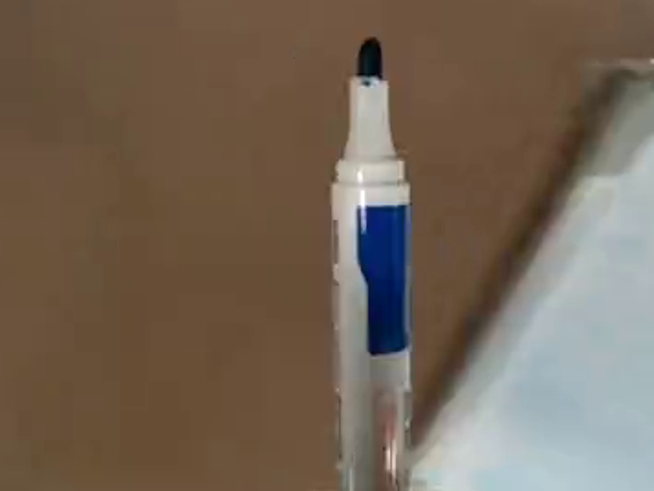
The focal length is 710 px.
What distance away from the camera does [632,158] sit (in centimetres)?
31.5

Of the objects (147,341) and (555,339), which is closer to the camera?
(555,339)

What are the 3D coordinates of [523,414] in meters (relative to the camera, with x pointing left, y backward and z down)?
(-0.110, -0.384, 0.095)

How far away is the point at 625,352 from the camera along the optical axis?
362 mm

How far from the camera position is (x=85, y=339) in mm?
395

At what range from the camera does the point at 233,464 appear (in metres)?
0.43

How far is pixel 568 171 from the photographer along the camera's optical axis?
334 mm

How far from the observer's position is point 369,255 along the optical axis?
0.13m

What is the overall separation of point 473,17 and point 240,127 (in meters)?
0.12

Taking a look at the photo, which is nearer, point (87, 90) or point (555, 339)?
point (87, 90)

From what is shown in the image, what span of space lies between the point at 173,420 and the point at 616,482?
26.6 cm

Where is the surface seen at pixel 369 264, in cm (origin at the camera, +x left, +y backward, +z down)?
(-0.8, -12.8, 0.4)

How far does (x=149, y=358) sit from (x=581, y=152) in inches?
9.86

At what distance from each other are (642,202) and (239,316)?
0.694 feet

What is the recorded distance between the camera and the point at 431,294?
0.37m

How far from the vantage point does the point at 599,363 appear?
0.37 metres

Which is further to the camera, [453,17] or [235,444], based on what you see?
[235,444]

